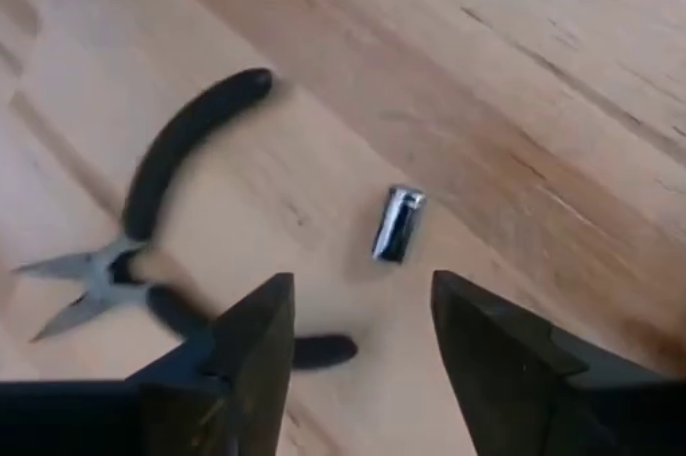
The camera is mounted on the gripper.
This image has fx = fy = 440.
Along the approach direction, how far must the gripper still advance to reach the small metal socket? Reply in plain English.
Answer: 2.3 centimeters in the pointing direction.
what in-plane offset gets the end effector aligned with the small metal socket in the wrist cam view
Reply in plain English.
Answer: The offset is 1.3 centimeters right and 1.6 centimeters up.
